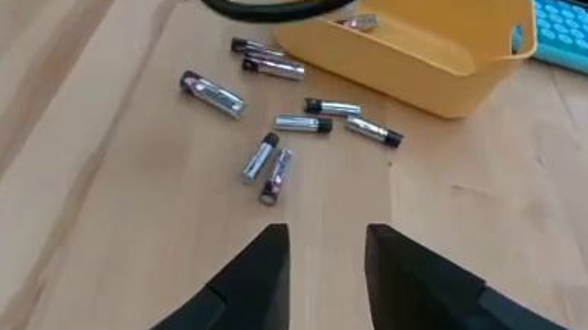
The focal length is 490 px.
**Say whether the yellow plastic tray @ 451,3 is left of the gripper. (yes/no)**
no

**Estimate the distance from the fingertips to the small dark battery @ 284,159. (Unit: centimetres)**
Approximately 22.1 centimetres.

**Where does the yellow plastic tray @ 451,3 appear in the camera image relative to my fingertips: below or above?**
The yellow plastic tray @ 451,3 appears above the fingertips in the camera image.

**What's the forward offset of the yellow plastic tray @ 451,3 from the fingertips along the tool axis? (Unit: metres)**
Still 0.398 metres.

